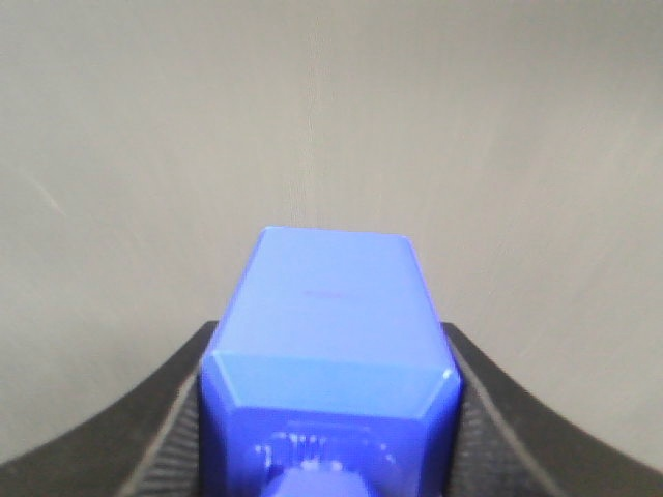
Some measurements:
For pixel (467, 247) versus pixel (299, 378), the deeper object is pixel (467, 247).
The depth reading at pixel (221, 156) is 16.7 inches.
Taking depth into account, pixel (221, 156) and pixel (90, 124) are 4.8 inches apart.
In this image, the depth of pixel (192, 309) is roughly 15.0 inches.
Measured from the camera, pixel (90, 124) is 17.5 inches away.
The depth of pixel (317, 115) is 17.0 inches.
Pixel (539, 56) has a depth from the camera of 17.2 inches.
